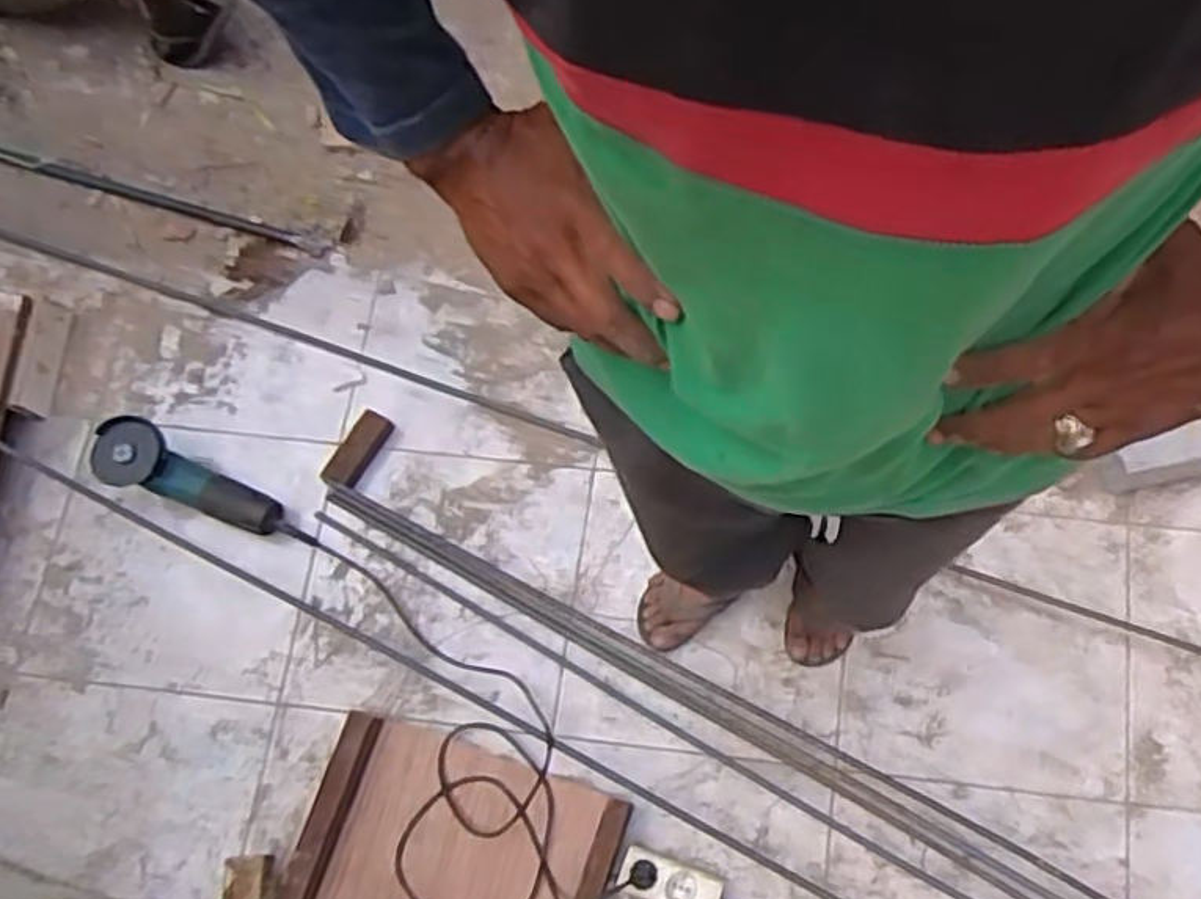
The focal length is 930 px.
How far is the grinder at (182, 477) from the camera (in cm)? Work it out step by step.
Edge pixels: (91, 443), (284, 508)
Physical size ≈ 29.9 cm
Size in pixels = √((284 − 91)² + (508 − 443)²) = 204 px
Distance = focal length × physical size ÷ size in pixels = 930 × 29.9 ÷ 204 = 136.3 cm
